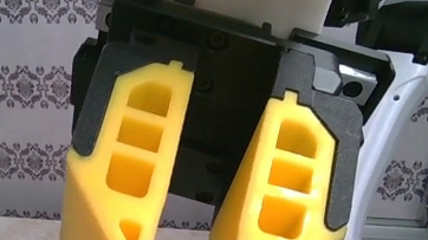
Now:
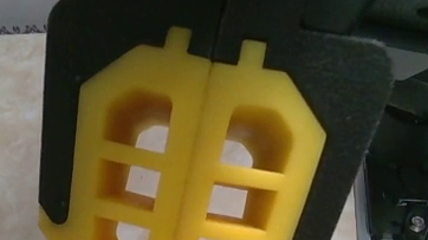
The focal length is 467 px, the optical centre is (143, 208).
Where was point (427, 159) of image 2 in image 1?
out of view
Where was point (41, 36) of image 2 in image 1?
out of view
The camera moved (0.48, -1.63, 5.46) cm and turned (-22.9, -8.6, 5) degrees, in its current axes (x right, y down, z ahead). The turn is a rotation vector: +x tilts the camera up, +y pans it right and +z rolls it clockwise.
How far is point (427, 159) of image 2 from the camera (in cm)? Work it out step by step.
Match in image 1: out of view, so can't triangulate
Depth by eye ≈ 40.3 cm
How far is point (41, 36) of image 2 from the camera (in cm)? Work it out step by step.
Match in image 1: out of view, so can't triangulate
Depth by eye ≈ 71.6 cm
